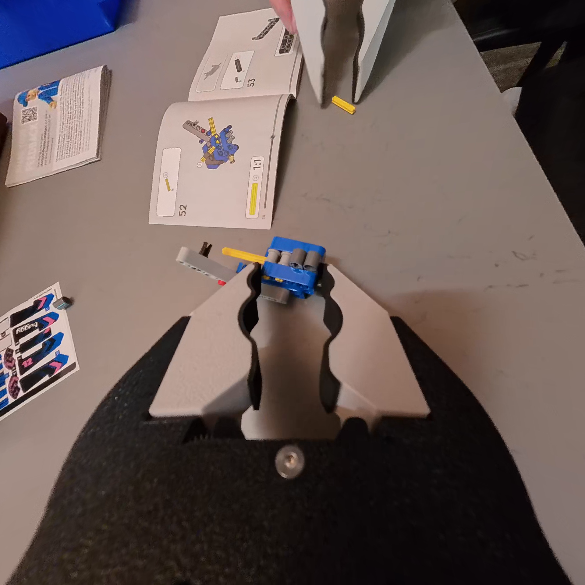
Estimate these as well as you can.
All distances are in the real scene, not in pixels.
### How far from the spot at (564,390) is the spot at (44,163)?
43.5 cm

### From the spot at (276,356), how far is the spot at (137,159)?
22.2 cm

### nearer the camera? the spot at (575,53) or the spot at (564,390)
the spot at (564,390)

